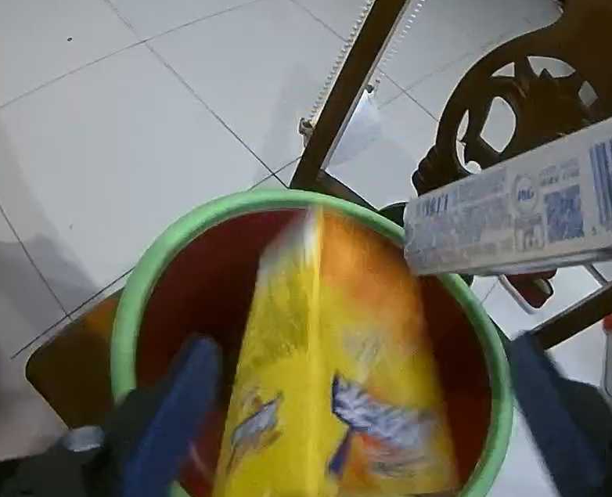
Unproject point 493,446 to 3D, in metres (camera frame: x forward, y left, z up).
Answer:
(0.262, -0.111, -0.124)

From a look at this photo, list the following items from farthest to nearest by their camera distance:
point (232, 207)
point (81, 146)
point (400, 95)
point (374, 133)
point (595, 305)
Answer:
1. point (400, 95)
2. point (81, 146)
3. point (374, 133)
4. point (595, 305)
5. point (232, 207)

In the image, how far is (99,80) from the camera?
115.8 centimetres

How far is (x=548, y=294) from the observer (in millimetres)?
1151

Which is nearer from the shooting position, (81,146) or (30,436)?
(30,436)

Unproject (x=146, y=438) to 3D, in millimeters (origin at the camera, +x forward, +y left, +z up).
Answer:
(80, 29, -35)

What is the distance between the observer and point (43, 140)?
1029 mm

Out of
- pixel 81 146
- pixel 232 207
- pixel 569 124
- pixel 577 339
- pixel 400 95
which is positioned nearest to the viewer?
pixel 232 207

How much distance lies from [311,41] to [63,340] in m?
1.296

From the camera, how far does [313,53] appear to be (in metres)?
1.441

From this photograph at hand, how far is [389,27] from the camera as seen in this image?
1.341ft

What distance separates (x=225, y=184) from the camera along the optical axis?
3.678ft

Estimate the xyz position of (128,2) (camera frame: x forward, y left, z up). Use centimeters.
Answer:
(133.1, 59.2, 76.8)

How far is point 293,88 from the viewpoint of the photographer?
4.398 ft

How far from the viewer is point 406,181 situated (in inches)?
50.97

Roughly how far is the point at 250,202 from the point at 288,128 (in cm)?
99.4

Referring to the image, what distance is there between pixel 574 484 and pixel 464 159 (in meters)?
0.420

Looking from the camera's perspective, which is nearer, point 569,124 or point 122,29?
point 569,124

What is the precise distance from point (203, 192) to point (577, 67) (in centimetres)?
88.9

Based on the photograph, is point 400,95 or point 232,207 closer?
point 232,207

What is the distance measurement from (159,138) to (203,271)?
0.900 metres

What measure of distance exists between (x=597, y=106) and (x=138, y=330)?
38.6 centimetres

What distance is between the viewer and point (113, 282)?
3.061 feet
